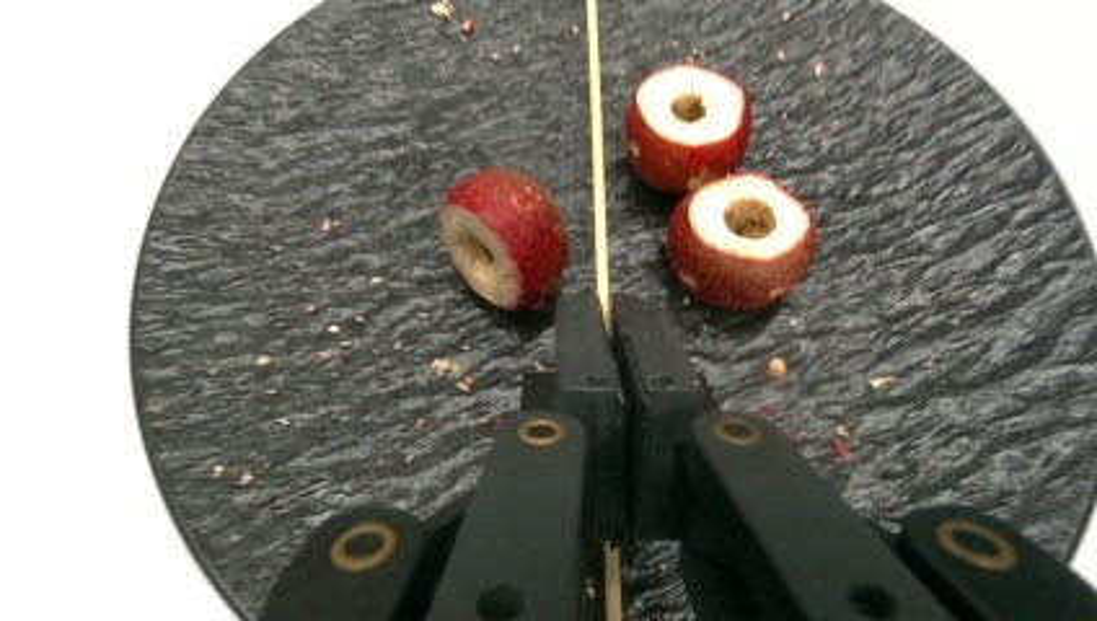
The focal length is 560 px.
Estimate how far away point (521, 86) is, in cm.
15.7
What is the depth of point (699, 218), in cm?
12.0
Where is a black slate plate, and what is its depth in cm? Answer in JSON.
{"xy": [306, 420], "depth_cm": 11.4}
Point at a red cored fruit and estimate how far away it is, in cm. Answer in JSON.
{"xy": [505, 231], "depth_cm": 11.0}
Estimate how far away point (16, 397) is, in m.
0.133
